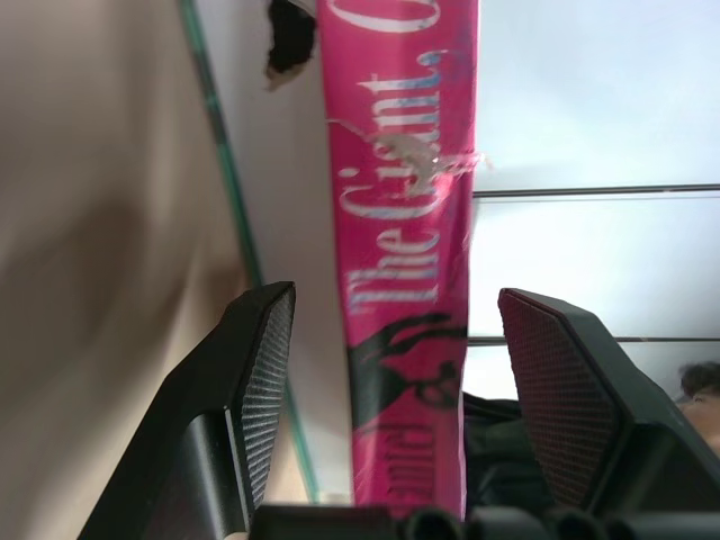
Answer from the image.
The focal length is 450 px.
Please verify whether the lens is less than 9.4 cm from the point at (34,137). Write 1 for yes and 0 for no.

1

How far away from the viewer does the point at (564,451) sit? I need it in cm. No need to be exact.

8 cm

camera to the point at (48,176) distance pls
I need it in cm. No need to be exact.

7 cm

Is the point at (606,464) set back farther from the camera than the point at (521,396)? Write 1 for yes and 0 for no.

0

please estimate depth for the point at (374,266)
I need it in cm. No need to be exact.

10 cm

